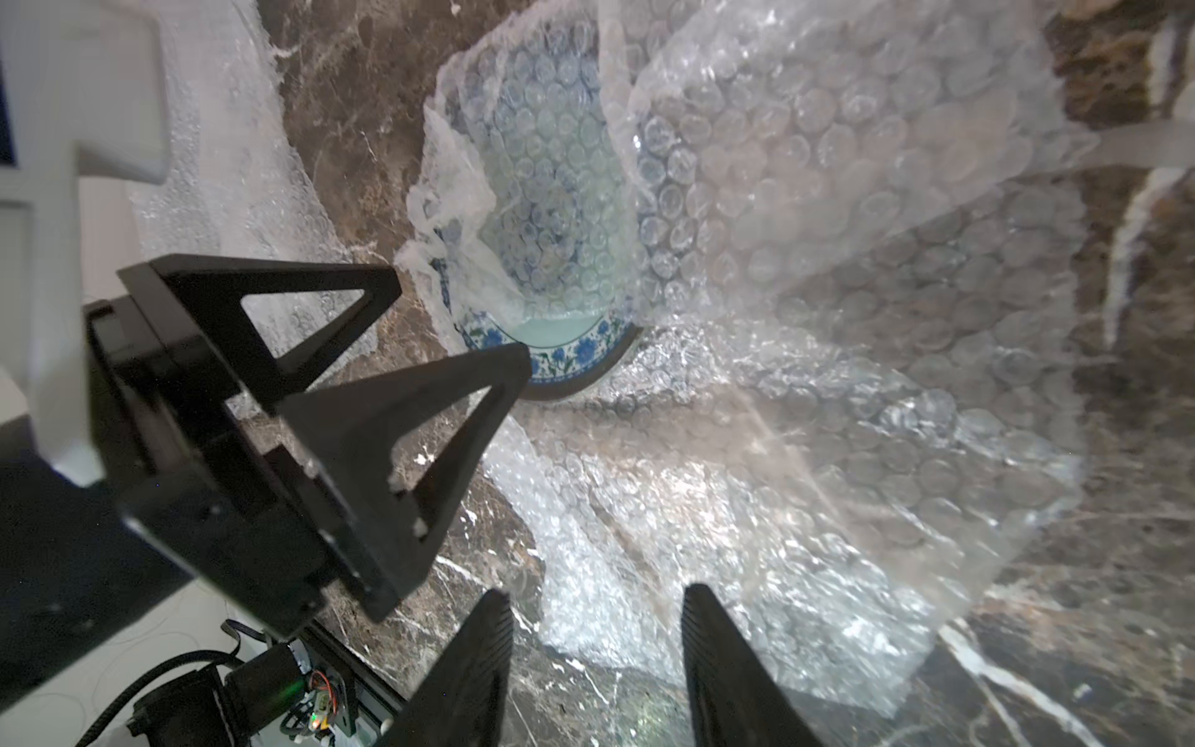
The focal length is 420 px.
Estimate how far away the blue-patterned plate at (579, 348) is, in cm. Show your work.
Real span: about 3.8 cm
Edge pixels: (547, 320), (548, 399)
Span in the image = sqrt((548 - 547)^2 + (399 - 320)^2) = 79 px
Depth = focal length * real span / span in the image = 420 * 3.8 / 79 = 20.2 cm
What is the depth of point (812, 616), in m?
0.162
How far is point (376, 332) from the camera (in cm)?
30.3
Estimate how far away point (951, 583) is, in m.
0.136
